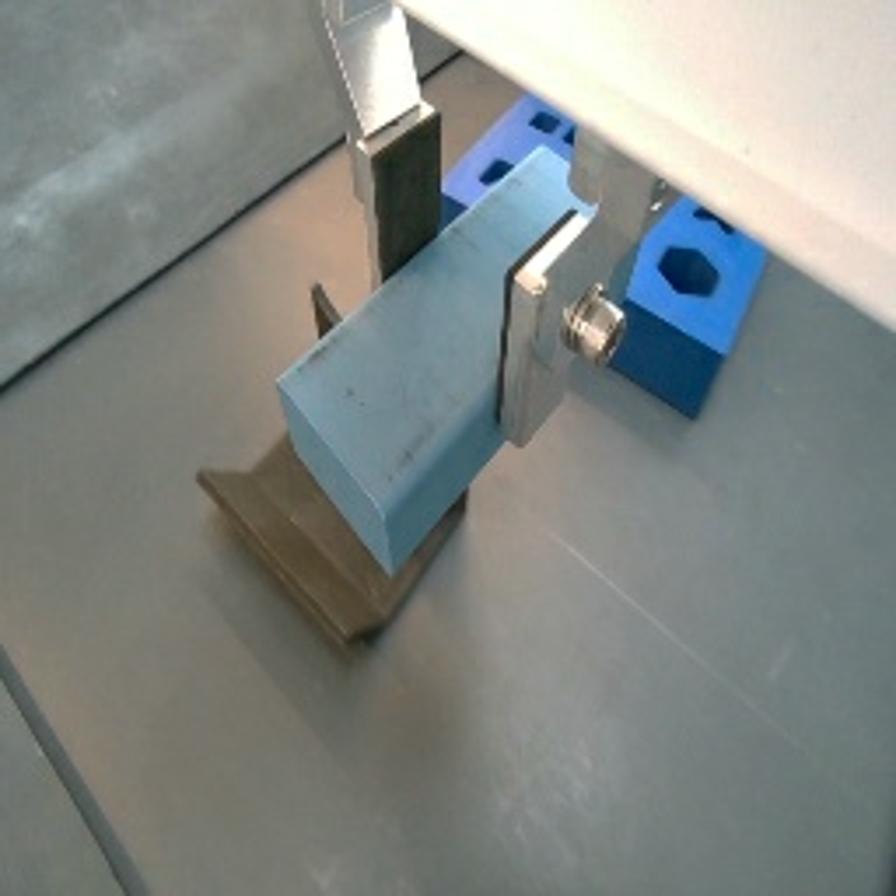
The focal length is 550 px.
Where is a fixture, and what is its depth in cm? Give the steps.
Pixel: (309, 561)
Edge pixels: (225, 470), (408, 592)
Size in pixels = sqrt((408 - 225)**2 + (592 - 470)**2) = 220 px
Real size ~ 12.6 cm
Distance from the camera = focal length * real size / size in pixels = 550 * 12.6 / 220 = 31.5 cm
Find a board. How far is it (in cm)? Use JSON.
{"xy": [687, 309], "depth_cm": 36.5}
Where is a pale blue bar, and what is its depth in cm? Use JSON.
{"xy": [407, 404], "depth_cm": 12.6}
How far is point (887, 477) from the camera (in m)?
0.367
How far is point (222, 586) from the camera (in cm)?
32.2
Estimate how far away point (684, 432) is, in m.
0.382
